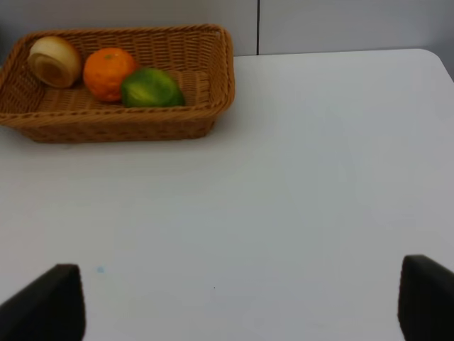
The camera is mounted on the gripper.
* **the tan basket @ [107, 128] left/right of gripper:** Left
